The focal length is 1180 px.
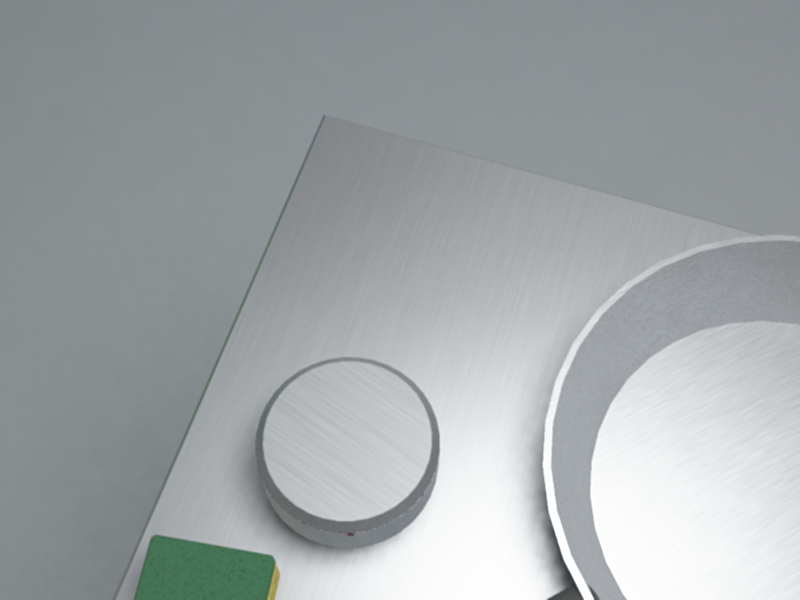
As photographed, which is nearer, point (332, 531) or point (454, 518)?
point (332, 531)

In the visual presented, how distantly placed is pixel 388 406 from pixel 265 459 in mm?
61

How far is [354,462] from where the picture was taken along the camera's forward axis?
533mm

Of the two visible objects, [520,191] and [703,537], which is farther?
[520,191]

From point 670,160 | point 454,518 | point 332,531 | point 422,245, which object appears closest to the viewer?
point 332,531

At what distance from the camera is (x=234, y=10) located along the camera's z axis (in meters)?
1.483

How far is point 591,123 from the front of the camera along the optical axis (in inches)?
55.41

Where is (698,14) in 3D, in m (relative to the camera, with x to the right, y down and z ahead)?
(0.375, -0.358, 1.482)

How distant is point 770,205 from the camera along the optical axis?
1.357m

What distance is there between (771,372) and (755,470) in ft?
0.174

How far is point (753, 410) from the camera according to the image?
22.77 inches

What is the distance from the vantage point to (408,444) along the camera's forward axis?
0.537 metres

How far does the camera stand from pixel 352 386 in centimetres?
55.0

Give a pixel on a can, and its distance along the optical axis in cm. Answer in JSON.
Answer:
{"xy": [348, 452], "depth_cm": 53.6}

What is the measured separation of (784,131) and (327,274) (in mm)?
948

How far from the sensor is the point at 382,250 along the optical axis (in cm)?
62.3

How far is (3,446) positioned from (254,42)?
57.5 cm

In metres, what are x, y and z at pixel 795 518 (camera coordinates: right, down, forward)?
(0.186, 0.103, 0.554)
